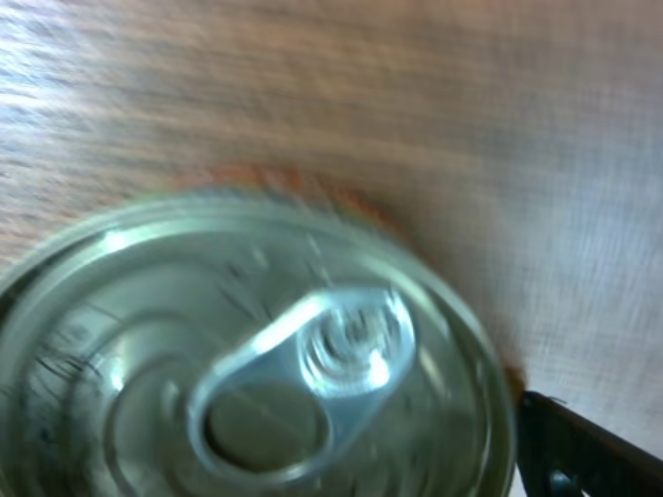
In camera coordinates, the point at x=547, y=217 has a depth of 8.5 centimetres.
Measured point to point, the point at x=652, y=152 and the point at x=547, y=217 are 2.0 centimetres apart.
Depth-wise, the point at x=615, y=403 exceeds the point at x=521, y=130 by 2.1 centimetres.
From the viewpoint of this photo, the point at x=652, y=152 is 8.3 centimetres away.
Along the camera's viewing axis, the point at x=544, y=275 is 8.9 centimetres out.
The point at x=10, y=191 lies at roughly 7.6 centimetres from the camera.
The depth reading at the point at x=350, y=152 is 7.9 centimetres.
